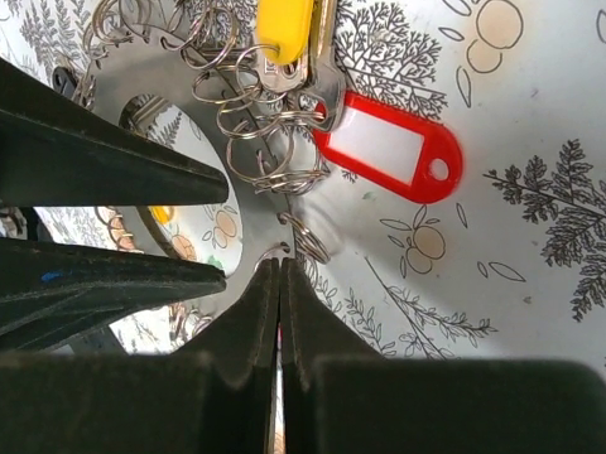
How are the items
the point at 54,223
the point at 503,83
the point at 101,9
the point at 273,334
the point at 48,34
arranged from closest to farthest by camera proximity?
the point at 273,334
the point at 503,83
the point at 101,9
the point at 48,34
the point at 54,223

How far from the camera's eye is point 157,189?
14.7cm

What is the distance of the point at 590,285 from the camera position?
0.12 metres

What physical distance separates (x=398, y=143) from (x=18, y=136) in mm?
96

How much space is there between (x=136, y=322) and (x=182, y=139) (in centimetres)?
15.9

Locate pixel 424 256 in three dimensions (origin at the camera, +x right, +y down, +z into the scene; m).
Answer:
(0.035, 0.008, 0.144)

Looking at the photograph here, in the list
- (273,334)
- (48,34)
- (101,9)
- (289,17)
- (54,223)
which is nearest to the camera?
(273,334)

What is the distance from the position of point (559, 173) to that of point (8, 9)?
12.41 inches

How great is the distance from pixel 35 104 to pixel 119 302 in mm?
58

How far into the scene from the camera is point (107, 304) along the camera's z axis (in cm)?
14.0

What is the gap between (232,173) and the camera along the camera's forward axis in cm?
17.7

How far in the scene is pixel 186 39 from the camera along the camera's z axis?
180mm

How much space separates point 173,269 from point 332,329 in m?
0.06

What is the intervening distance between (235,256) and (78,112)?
101 millimetres

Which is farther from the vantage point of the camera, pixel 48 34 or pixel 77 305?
pixel 48 34

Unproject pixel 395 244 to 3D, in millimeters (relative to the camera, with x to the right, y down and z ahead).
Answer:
(28, 5, 150)

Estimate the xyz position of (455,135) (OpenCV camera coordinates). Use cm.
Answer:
(3.8, -2.3, 12.4)

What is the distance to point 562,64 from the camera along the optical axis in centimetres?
10.2

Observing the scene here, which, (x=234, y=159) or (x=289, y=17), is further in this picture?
(x=234, y=159)

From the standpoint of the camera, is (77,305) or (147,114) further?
(147,114)

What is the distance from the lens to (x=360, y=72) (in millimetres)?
136

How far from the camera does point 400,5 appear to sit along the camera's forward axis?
0.394ft

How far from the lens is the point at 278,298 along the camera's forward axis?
11.0 centimetres
